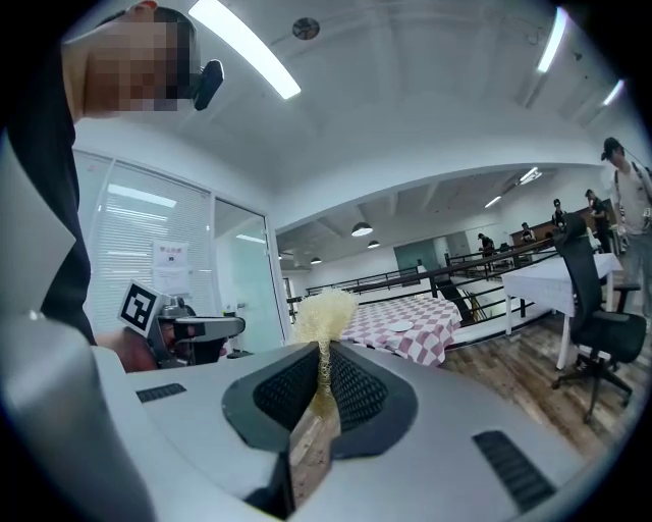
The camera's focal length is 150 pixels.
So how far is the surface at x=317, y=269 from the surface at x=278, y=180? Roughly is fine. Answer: Approx. 4.5 meters
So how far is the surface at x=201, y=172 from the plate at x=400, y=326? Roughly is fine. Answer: Approx. 2.4 meters
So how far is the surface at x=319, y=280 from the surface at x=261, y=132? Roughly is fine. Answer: Approx. 5.6 meters
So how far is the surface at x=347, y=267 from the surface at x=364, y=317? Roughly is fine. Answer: Approx. 5.2 meters
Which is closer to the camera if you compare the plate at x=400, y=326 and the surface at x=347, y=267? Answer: The plate at x=400, y=326
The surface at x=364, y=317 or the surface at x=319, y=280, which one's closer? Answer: The surface at x=364, y=317
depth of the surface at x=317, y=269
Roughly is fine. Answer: Approx. 6.5 meters
